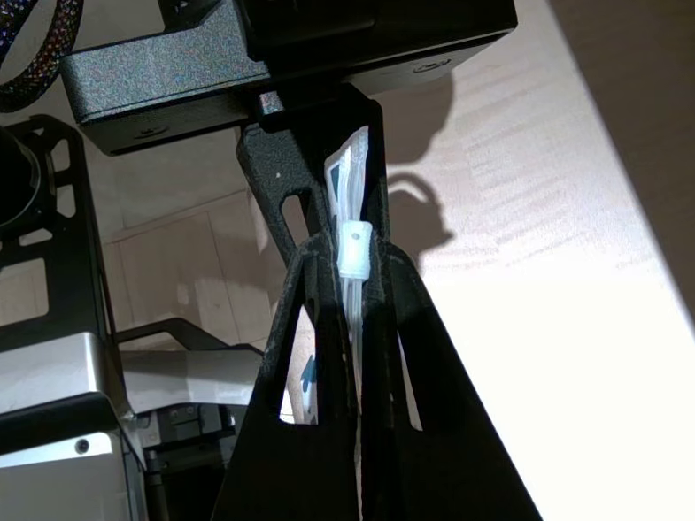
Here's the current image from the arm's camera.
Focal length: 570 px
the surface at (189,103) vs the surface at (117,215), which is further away surface at (117,215)
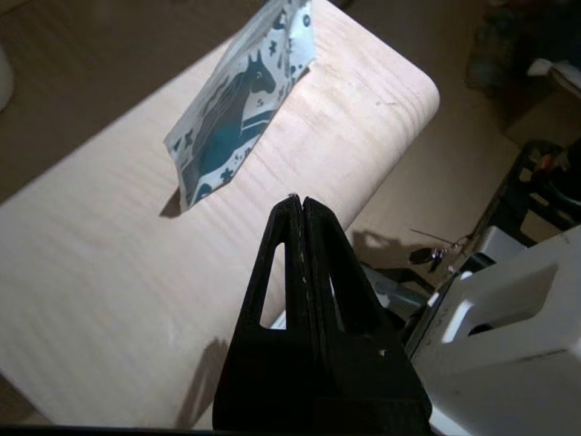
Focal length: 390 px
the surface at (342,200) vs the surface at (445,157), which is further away surface at (445,157)
